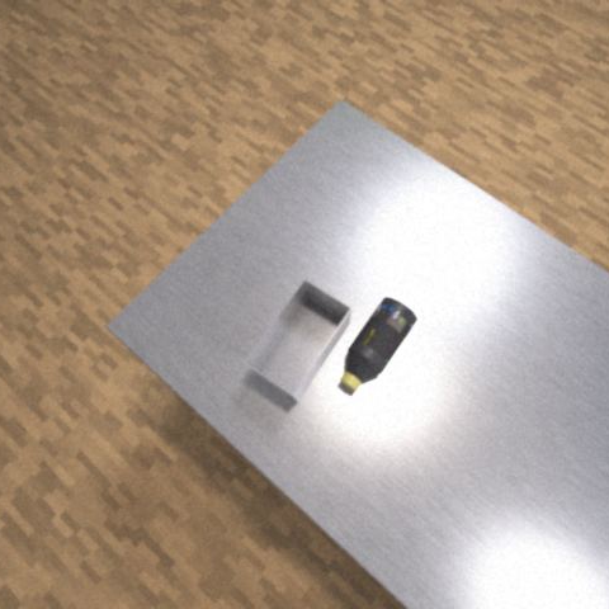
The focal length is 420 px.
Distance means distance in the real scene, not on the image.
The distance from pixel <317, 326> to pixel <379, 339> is 11.3 centimetres.
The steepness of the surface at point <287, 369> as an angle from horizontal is 0 deg.
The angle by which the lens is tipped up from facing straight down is 19 deg.
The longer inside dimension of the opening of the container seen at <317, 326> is 13.9 centimetres.
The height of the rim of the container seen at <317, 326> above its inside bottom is 8.0 centimetres.
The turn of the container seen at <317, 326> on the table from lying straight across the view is 56 deg.
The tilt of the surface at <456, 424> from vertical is 90 deg.
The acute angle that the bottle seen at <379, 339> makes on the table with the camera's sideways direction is 53 deg.
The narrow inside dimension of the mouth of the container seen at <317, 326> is 7.6 centimetres.
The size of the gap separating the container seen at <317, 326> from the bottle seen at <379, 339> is 2.0 centimetres.
